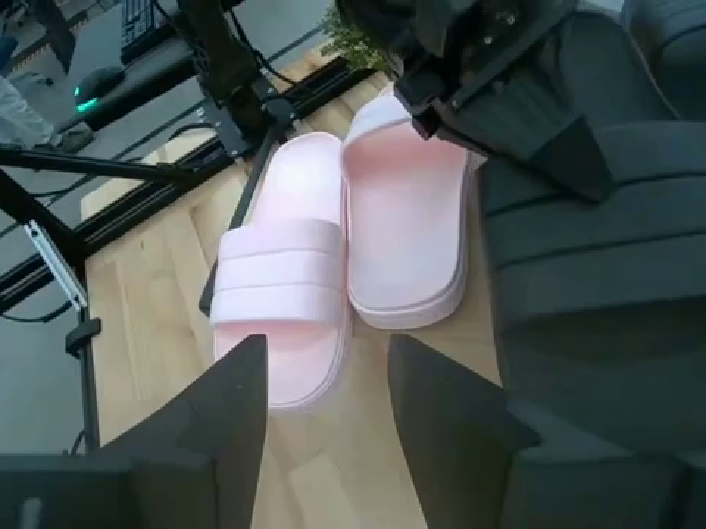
After a 20 cm push forward along its pointing axis, is the end effector still shy of the black slide @ (618, 279)? -> no
Please say whether the black slide @ (618, 279) lies to the right of the robot's hand. -> yes
